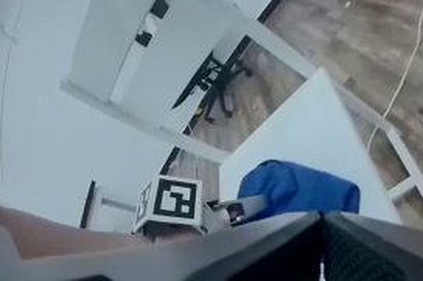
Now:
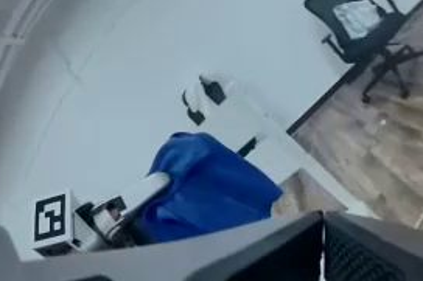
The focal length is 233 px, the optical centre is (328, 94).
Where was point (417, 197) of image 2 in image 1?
[389, 74]
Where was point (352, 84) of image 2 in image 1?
out of view
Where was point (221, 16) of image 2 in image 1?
out of view
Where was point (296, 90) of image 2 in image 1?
out of view
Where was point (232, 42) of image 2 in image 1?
out of view
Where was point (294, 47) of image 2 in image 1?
out of view
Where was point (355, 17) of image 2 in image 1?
out of view
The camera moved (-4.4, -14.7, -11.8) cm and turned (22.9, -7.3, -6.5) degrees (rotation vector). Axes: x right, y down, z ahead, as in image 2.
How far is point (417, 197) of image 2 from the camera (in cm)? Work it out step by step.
Match in image 1: (389, 74)
Lens distortion: too large to triangulate
Depth by eye ≈ 93.1 cm
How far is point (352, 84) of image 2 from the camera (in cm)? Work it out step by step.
Match in image 1: out of view, so can't triangulate
Depth by eye ≈ 240.7 cm
